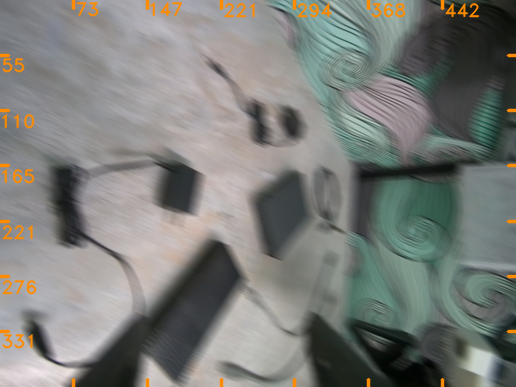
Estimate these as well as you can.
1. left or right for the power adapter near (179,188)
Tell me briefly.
Hmm, left.
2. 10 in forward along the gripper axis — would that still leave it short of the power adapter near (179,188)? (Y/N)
N
